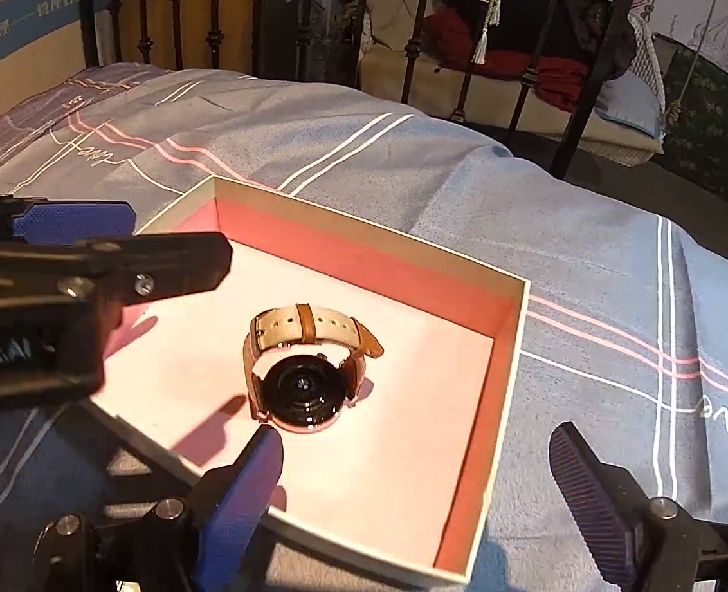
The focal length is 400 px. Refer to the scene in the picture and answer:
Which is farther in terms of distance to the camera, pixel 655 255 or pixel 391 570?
pixel 655 255

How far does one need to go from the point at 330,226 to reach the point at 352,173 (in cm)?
11.8

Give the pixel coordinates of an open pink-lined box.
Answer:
(499, 355)

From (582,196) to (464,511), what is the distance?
0.327 metres

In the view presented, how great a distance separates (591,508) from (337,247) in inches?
7.26

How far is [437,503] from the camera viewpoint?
0.506 feet

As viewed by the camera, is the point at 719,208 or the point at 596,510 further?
the point at 719,208

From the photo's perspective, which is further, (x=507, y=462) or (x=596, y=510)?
(x=507, y=462)

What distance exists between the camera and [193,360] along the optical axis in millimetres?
193

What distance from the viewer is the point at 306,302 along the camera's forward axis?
227mm

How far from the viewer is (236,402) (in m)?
0.180

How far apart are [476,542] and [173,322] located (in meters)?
0.188

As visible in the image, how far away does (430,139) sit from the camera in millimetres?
363

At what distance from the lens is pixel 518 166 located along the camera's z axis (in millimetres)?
353

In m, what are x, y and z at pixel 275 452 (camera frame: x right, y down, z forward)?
(-0.027, 0.045, 0.107)

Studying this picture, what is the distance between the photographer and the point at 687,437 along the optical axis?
0.548 feet

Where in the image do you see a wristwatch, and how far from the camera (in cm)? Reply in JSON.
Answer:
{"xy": [303, 368], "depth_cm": 18.7}

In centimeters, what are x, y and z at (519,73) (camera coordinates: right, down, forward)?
(45.7, -70.2, 101.8)

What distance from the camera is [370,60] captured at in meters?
1.121
